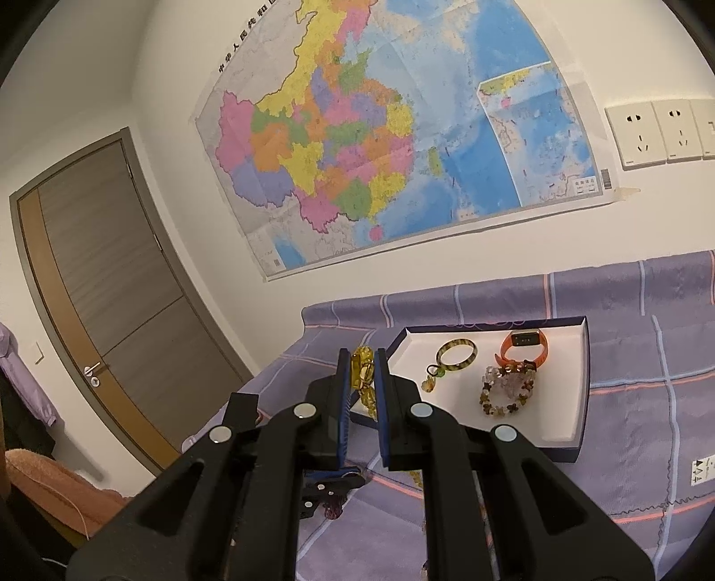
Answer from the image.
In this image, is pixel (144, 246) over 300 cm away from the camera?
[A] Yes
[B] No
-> [B]
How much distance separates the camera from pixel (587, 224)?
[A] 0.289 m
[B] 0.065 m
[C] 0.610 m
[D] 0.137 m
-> [A]
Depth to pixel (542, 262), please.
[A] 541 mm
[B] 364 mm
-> [B]
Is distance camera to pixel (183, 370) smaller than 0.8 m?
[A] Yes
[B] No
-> [B]
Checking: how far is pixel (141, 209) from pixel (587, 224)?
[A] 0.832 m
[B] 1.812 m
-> [B]
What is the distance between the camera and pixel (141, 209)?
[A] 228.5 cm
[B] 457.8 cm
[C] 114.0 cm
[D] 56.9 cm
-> [C]
